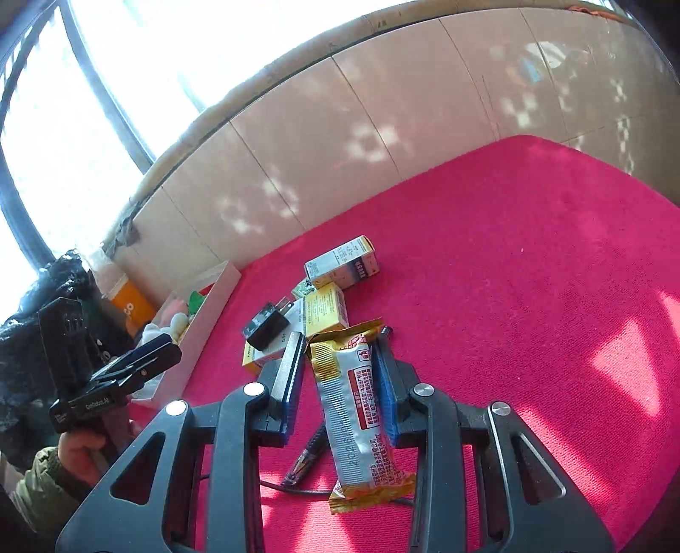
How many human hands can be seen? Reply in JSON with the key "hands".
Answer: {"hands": 1}
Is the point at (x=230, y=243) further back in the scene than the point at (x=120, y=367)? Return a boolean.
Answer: True
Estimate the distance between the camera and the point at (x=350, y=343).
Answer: 102 millimetres.
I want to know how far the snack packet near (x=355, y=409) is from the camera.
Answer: 88 millimetres.
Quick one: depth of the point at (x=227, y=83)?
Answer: 480 millimetres.
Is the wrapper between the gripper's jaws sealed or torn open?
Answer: It looks sealed, with both crimped ends closed.
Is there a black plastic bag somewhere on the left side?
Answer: Yes, there is.
